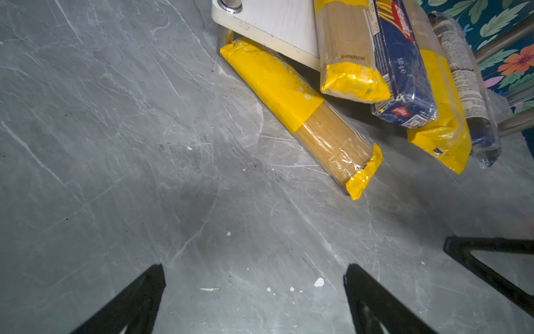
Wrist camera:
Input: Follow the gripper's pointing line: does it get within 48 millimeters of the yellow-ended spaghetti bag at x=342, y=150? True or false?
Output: False.
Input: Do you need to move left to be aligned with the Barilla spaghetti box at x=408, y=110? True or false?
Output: False.
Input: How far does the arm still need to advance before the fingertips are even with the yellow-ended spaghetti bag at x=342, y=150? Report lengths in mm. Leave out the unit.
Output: 172
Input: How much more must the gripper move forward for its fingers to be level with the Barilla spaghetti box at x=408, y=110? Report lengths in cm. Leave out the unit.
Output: 16.4
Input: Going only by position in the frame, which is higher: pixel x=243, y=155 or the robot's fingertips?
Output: Pixel x=243, y=155.
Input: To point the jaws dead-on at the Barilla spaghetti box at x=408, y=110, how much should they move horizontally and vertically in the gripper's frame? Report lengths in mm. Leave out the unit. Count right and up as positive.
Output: 186, 46
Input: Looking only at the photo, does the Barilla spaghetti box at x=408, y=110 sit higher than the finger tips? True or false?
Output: True.
